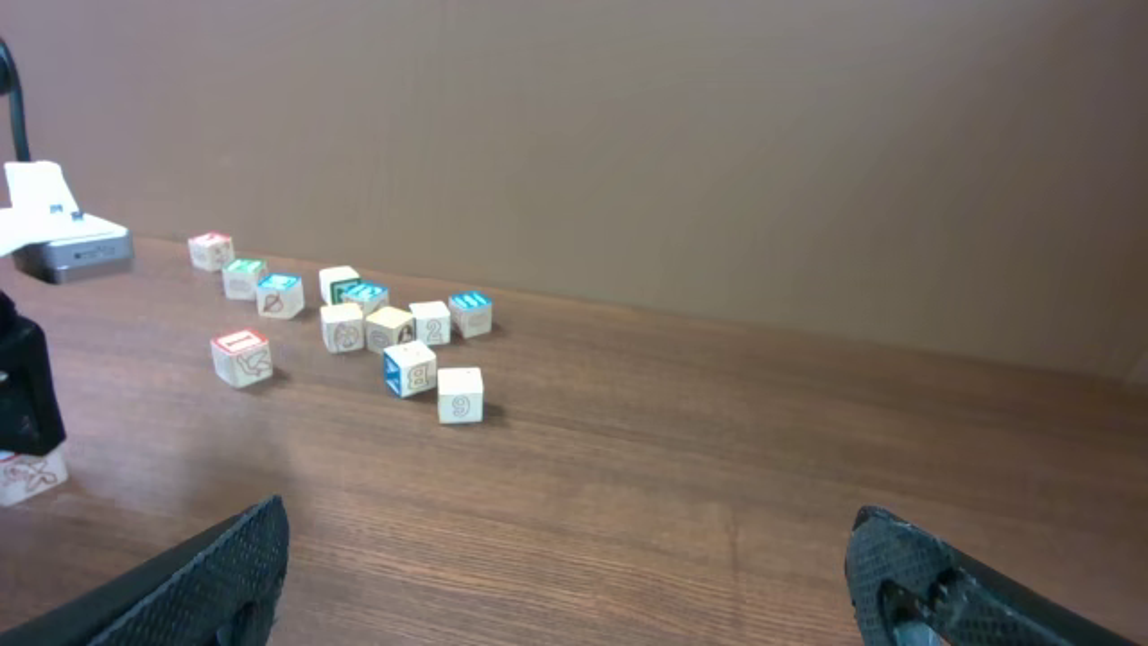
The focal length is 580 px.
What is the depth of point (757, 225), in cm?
58.5
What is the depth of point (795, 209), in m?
0.573
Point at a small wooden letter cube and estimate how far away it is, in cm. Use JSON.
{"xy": [460, 379], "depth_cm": 41.7}
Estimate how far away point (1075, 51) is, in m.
0.489
